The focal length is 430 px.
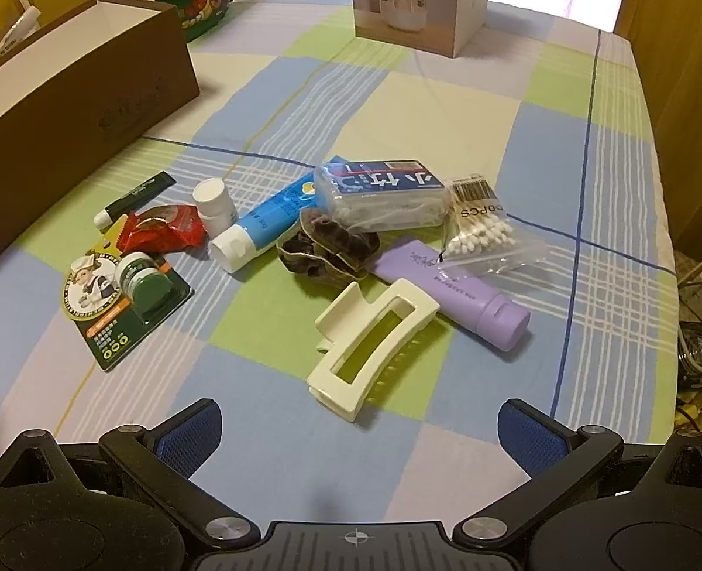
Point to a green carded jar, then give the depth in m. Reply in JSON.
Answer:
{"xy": [131, 291], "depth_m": 0.282}

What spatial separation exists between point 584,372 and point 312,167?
0.901 ft

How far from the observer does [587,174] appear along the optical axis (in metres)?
0.353

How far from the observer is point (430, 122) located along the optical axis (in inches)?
15.68

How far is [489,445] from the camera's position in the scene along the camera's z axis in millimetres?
240

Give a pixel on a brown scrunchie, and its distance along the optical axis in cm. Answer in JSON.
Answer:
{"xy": [328, 249], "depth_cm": 28.0}

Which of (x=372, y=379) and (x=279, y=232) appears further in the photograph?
(x=279, y=232)

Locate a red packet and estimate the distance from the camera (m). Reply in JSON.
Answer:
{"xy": [158, 232], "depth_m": 0.318}

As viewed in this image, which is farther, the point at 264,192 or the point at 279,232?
the point at 264,192

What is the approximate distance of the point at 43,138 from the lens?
33.1 centimetres

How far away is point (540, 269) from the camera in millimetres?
304

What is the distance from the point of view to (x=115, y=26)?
0.481 metres

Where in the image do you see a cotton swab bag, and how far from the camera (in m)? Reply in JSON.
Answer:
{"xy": [485, 238], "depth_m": 0.284}

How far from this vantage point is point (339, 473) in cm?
23.8

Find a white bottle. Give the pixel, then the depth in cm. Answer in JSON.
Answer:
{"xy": [214, 202], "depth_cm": 29.9}

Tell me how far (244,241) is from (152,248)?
0.088m

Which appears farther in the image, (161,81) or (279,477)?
(161,81)

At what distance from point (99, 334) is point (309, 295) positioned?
166mm

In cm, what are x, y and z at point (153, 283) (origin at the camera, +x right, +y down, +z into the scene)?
(-14.0, -0.2, 28.8)

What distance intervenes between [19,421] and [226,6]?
0.626 metres

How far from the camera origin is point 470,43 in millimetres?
482

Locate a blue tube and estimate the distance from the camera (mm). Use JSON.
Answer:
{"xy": [263, 226], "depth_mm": 308}

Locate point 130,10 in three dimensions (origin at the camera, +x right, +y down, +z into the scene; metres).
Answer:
(-0.275, -0.347, 0.418)
